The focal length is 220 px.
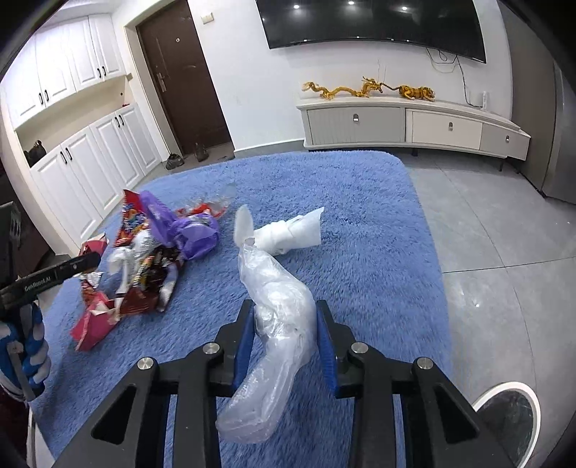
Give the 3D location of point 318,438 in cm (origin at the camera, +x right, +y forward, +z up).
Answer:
(2.0, 9.4, -11.0)

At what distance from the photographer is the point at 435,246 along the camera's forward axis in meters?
0.725

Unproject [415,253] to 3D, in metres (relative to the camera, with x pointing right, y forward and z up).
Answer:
(0.113, 0.168, -0.003)

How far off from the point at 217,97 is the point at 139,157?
1.179 m

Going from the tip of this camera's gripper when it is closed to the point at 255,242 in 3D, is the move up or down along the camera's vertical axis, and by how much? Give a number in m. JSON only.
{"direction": "up", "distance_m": 0.043}

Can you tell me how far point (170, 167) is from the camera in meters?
2.086

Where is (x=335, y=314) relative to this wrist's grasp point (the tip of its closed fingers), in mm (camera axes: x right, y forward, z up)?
(35, 21, -9)

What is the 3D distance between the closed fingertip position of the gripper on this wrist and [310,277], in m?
0.054

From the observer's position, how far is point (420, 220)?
19.4 cm

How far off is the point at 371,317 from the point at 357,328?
0.013 meters

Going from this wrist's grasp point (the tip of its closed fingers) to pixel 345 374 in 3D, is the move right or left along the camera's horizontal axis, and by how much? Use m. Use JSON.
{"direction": "right", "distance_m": 0.021}

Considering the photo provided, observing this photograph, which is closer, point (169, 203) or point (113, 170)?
point (169, 203)

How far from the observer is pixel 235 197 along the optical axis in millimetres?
293

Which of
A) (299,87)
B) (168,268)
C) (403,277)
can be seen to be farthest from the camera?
(299,87)

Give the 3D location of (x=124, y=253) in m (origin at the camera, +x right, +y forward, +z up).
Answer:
(-0.173, 0.194, -0.003)

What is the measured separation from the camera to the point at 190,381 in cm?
6.1

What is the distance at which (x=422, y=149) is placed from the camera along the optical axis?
51.43 inches

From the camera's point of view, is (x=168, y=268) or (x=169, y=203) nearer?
(x=168, y=268)

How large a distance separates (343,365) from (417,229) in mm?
168

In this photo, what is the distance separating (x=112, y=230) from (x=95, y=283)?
0.170 meters

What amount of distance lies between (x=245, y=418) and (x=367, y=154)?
0.354 m

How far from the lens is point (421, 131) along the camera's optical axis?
40.32 inches

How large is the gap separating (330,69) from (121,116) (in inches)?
78.30

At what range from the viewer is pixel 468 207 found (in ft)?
2.690

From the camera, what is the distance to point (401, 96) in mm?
1018

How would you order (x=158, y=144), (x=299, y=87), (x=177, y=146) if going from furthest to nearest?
(x=177, y=146) → (x=158, y=144) → (x=299, y=87)

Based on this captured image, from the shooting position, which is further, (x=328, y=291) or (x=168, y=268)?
(x=168, y=268)
